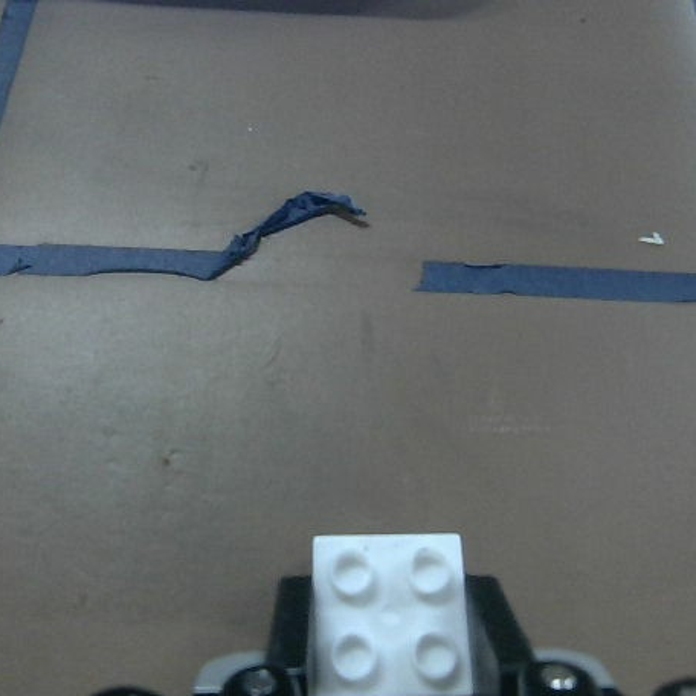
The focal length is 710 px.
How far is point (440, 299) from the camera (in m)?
0.199
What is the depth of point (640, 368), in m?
0.192
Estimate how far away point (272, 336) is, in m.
0.193
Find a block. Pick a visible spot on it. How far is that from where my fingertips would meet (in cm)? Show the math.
Where the fingertips would meet: pixel (388, 622), depth ~ 16.0 cm
Block: pixel (388, 591), depth ~ 14.6 cm
Ahead = object depth - fingertip depth = 14.6 - 16.0 = -1.4 cm
Right of the fingertips ~ -0.1 cm
Down from the fingertips ~ -1.1 cm
Total distance = sqrt(ahead**2 + right**2 + down**2) = sqrt((-1.4)**2 + (-0.1)**2 + (-1.1)**2) = 1.8 cm
